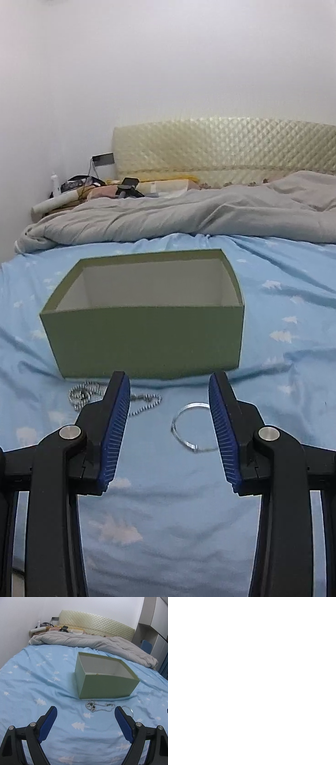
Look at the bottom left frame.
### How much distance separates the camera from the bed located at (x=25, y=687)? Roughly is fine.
The bed located at (x=25, y=687) sits about 11 inches away.

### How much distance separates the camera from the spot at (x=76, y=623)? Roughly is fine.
The spot at (x=76, y=623) sits about 59 inches away.

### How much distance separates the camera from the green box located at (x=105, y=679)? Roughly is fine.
The green box located at (x=105, y=679) sits about 10 inches away.

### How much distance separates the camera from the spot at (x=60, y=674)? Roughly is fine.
The spot at (x=60, y=674) sits about 15 inches away.

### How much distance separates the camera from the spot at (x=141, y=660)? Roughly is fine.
The spot at (x=141, y=660) sits about 34 inches away.

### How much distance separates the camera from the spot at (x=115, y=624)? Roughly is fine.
The spot at (x=115, y=624) sits about 59 inches away.

